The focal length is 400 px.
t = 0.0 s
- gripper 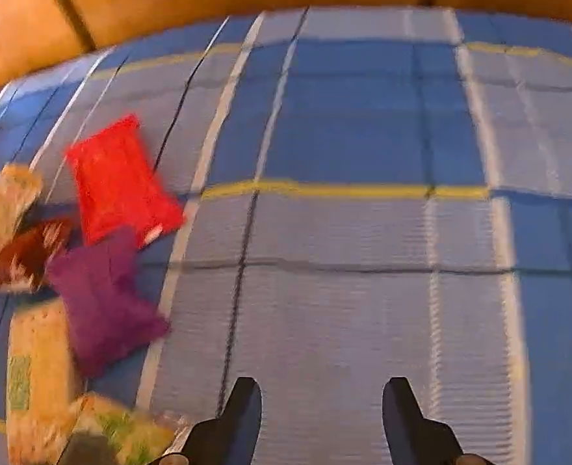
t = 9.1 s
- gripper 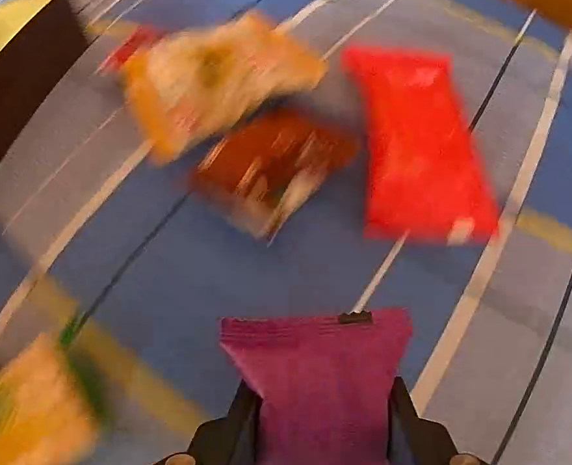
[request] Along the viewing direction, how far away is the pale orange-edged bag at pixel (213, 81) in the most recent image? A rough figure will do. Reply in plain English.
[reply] Looks like 177 millimetres.
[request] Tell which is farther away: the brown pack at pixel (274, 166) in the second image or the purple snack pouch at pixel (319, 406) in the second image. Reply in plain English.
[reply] The brown pack is the more distant one.
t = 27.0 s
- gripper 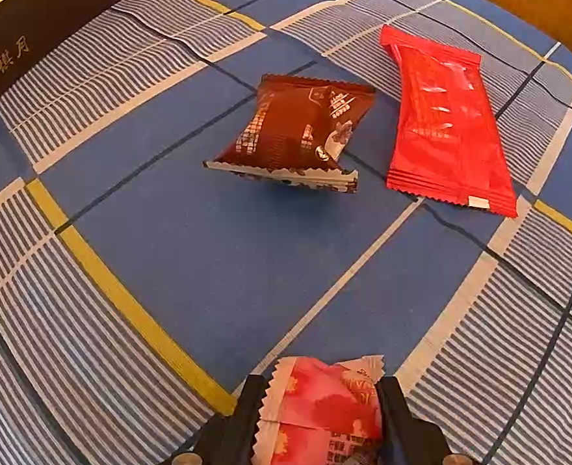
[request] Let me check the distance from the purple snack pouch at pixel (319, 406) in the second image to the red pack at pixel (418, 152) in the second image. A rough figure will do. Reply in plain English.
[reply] approx 126 millimetres
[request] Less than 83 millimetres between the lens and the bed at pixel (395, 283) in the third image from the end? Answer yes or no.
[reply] No
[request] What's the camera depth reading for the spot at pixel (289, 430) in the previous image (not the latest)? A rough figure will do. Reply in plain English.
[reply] 92 millimetres.
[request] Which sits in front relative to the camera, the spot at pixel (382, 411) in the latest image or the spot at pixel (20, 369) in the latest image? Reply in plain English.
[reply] It looks like the spot at pixel (382, 411) in the latest image is nearer.
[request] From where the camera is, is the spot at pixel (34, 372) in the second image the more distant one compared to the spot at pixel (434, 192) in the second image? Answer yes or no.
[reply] No
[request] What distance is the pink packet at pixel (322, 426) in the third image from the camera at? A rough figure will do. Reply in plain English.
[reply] It's about 85 millimetres away.
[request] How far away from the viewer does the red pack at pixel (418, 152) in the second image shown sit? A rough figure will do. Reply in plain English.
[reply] The depth is 174 millimetres.
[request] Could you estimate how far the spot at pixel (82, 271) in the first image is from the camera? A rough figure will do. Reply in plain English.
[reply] I'd say 185 millimetres.
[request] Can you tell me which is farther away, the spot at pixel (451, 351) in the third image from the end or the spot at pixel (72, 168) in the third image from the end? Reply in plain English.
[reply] The spot at pixel (72, 168) in the third image from the end is more distant.
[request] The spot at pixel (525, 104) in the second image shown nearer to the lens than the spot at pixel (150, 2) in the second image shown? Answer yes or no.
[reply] Yes
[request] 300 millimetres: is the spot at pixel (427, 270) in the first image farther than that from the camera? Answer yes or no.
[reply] No
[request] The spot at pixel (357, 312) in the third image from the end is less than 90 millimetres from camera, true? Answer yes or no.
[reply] No
